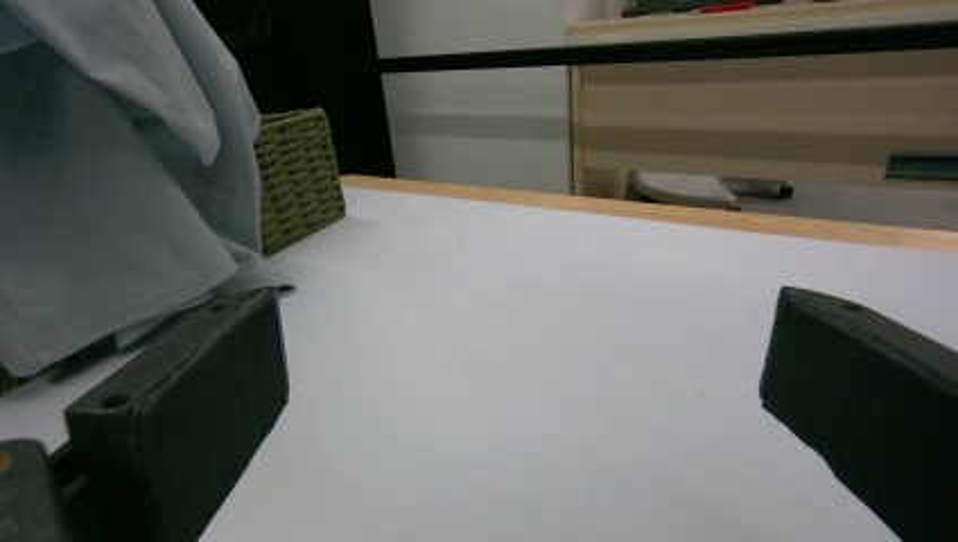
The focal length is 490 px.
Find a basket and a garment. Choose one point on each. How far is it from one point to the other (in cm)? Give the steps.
Basket: pixel (301, 202), depth ≈ 50.3 cm
Garment: pixel (132, 116), depth ≈ 32.8 cm
Difference in the image plane ≈ 6.2 cm
Depth difference = 50.3 - 32.8 = 17.5 cm
Straight-line distance = √(difference in the image plane² + depth difference²) = √(6.2² + 17.5²) = 18.6 cm
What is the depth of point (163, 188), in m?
0.34
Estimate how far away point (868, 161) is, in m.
1.14
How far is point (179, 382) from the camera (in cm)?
6.4
